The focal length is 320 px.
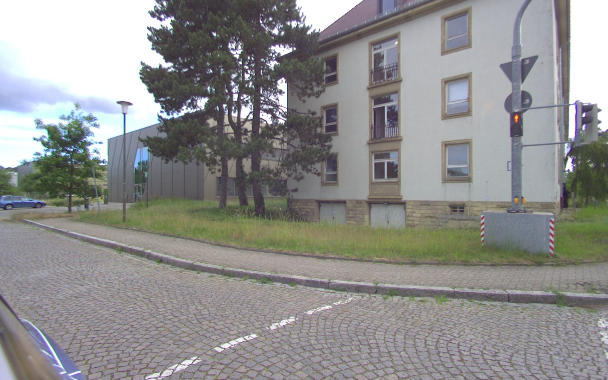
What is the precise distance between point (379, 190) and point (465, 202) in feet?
16.2

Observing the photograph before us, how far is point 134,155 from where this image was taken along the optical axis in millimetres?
43902

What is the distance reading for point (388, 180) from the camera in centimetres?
1982

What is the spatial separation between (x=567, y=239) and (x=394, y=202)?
38.7 feet

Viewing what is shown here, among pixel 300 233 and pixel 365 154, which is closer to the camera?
pixel 300 233

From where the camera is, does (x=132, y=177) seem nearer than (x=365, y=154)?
No

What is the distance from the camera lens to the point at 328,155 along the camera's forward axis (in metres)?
17.8

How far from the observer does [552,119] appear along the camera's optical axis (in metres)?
14.5

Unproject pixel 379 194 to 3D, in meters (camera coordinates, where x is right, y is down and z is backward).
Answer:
(5.10, 0.35, -19.97)

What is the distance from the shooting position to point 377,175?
22105 millimetres

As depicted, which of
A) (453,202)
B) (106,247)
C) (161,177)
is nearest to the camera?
(106,247)

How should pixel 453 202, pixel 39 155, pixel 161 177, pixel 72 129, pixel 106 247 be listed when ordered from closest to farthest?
pixel 106 247, pixel 453 202, pixel 39 155, pixel 72 129, pixel 161 177

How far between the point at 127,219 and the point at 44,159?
1026 centimetres

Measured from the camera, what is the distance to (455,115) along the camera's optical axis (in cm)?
1710

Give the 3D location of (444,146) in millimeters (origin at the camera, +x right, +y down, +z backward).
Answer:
(8040, -2279, -17556)

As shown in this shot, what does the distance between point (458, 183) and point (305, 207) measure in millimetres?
10730

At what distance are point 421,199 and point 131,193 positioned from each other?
40618 mm

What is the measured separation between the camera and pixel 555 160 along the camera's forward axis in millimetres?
14442

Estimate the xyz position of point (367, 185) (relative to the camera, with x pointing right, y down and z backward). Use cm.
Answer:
(447, -21, -2056)

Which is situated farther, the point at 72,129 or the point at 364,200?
the point at 72,129

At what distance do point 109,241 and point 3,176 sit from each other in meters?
47.7

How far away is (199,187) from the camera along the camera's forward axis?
33446 millimetres

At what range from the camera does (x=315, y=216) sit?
2338 cm
